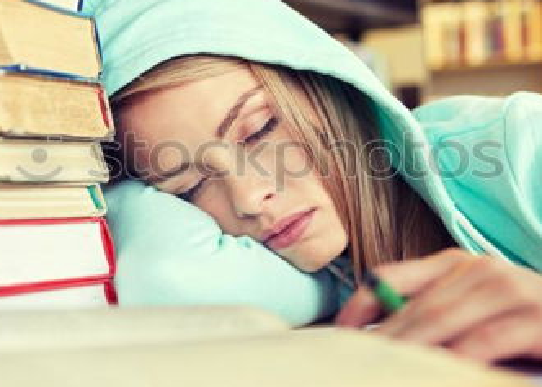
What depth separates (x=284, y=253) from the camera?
97cm

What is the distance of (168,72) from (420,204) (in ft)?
1.14

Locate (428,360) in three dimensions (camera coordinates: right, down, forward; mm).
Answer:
(69, 73, 410)

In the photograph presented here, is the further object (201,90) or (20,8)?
(201,90)

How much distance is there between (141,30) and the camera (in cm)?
95

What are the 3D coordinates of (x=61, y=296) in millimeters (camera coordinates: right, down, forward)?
(-160, 78, 709)

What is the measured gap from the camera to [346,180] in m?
1.05

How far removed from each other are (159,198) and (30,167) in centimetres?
30

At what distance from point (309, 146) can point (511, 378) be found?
2.12 ft

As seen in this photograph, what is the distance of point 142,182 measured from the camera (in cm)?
104

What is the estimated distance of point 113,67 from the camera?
956 millimetres

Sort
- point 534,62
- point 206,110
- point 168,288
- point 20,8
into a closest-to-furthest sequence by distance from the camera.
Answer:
point 20,8 < point 168,288 < point 206,110 < point 534,62

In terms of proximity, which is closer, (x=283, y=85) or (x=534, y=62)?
(x=283, y=85)

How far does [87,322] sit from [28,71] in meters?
0.22

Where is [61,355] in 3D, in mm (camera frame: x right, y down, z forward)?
(-93, 72, 413)

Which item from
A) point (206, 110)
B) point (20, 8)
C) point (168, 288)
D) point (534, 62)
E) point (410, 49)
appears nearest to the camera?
point (20, 8)

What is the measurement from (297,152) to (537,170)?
253mm

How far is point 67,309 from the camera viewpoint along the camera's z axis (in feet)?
1.75

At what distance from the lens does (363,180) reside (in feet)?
3.49

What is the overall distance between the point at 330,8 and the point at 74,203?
2373mm

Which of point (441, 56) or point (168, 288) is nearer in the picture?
point (168, 288)

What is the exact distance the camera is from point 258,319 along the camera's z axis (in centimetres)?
56

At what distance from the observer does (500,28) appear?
4.73 m
